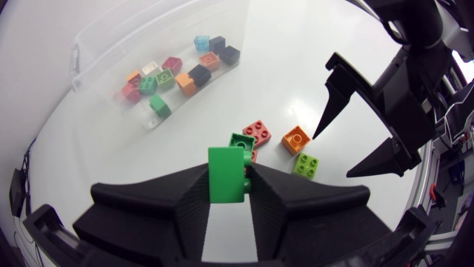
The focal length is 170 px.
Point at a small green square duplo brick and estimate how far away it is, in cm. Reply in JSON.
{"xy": [158, 106], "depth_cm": 25.1}
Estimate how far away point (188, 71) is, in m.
0.242
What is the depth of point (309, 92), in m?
0.292
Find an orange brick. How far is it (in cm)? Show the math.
Pixel: (295, 139)
Endpoints: (288, 132), (301, 148)
Size in the image = √((301 - 288)² + (148 - 132)²) = 21 px
Physical size ≈ 3.1 cm
Distance from the camera = focal length × physical size / size in the image = 170 × 3.1 / 21 = 25.1 cm
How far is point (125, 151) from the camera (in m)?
0.263
